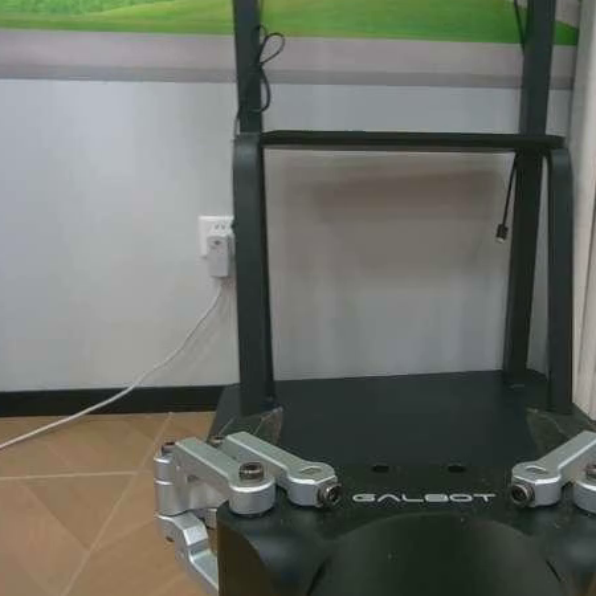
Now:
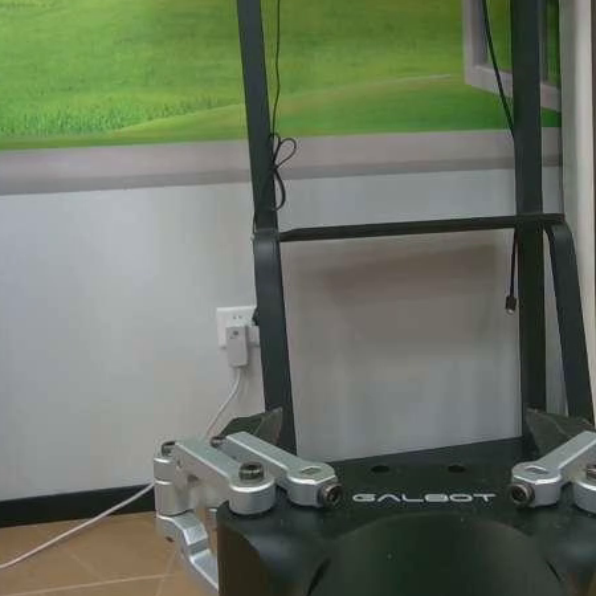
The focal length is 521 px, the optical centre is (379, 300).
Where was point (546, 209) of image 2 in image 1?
[549, 133]
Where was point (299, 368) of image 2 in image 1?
[282, 284]
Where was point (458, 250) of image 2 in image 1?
[454, 174]
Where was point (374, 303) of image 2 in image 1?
[362, 223]
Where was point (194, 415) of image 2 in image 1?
[173, 323]
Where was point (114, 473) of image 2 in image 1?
[94, 374]
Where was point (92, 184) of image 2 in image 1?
[69, 73]
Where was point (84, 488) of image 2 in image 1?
[64, 386]
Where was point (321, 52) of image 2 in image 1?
out of view
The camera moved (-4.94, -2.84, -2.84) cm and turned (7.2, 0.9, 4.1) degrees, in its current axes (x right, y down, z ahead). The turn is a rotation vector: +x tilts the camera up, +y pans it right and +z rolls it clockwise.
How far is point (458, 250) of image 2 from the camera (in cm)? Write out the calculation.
Same point in image 1: (454, 174)
Lens distortion: small
With the camera's turn undone = (454, 174) rotated by (-7.2, -0.9, -4.1) degrees = (437, 237)
Parallax in x = 437 - 458 = -21 px
Pixels from centre = 437 - 379 = 58 px
Depth = (focal length * move right - pixels from centre * move ahead) / parallax = (521 * (-4.94) - 58 * (-2.84)) / (-21) = (-2573.74 - (-164.72)) / (-21) = -2409.02 / (-21) = 114.7 cm
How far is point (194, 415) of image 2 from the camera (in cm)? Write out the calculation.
Same point in image 1: (173, 323)
Lens distortion: small
With the camera's turn undone = (173, 323) rotated by (-7.2, -0.9, -4.1) degrees = (165, 405)
Parallax in x = 165 - 194 = -29 px
Pixels from centre = 165 - 379 = -214 px
Depth = (focal length * move right - pixels from centre * move ahead) / parallax = (521 * (-4.94) - (-214) * (-2.84)) / (-29) = (-2573.74 - 607.76) / (-29) = -3181.5 / (-29) = 109.7 cm
